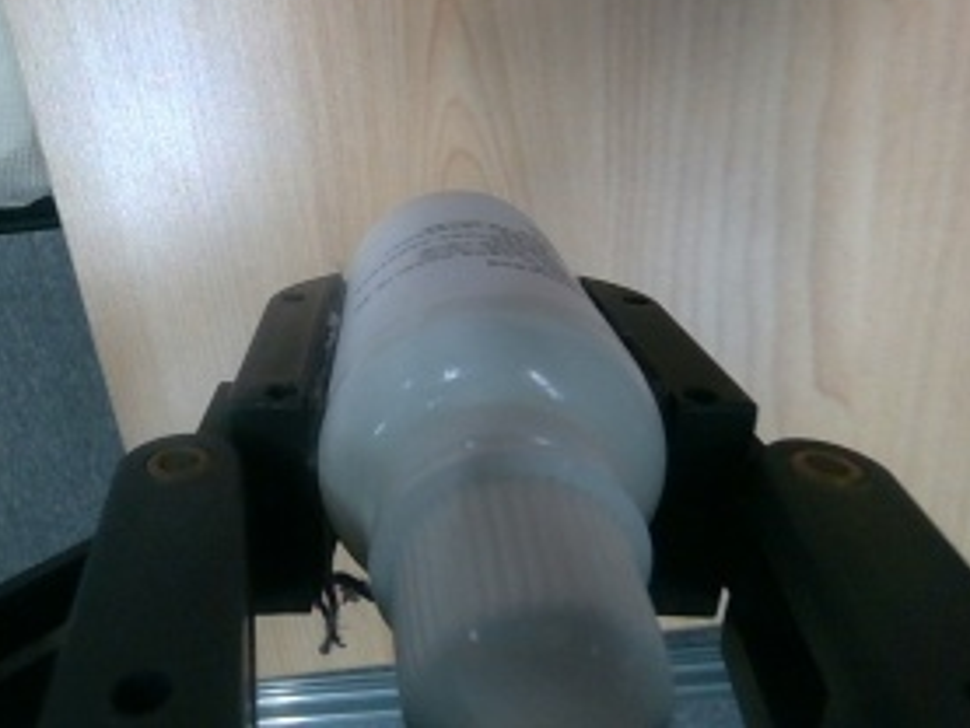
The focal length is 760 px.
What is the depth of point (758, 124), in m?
0.232
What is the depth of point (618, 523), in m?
0.064
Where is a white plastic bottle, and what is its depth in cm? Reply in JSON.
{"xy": [492, 439], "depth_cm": 6.5}
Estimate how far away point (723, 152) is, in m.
0.235
